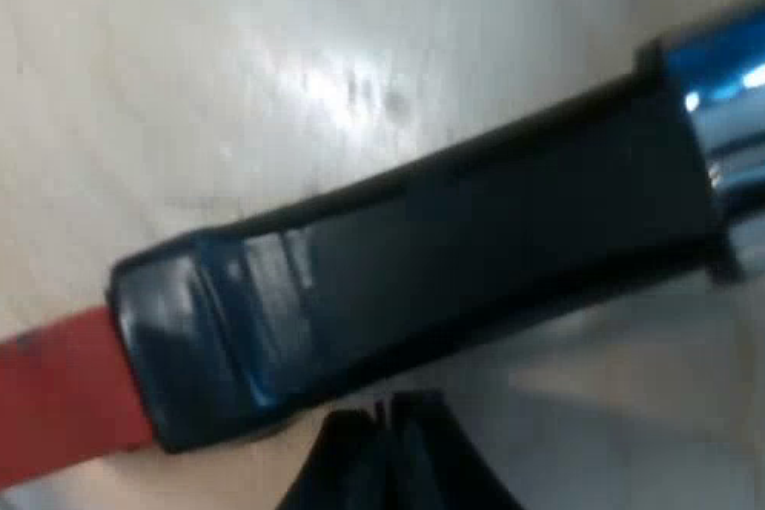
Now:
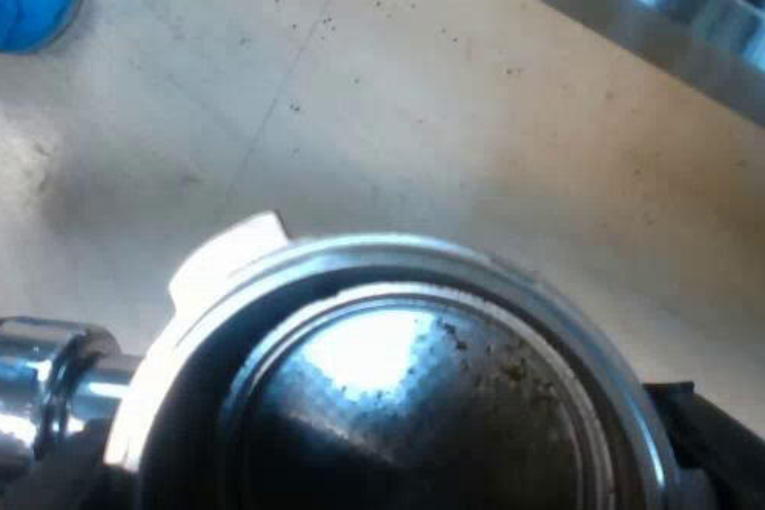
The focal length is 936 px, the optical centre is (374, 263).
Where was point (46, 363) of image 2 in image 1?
moved
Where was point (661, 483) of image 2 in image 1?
moved
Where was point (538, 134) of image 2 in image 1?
out of view
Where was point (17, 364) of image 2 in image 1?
moved
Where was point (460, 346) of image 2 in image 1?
out of view
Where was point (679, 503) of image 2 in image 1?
moved
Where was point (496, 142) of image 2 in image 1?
out of view
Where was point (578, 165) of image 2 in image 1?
out of view
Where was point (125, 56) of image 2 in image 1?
out of view
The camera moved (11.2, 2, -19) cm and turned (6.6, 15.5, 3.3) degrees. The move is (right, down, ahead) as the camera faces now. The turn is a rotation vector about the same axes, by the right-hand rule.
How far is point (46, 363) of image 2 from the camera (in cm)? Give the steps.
Match in image 1: it moved, so can't triangulate
Estimated depth ~ 12.8 cm
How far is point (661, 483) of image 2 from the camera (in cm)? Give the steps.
Match in image 1: it moved, so can't triangulate
Estimated depth ~ 9.0 cm
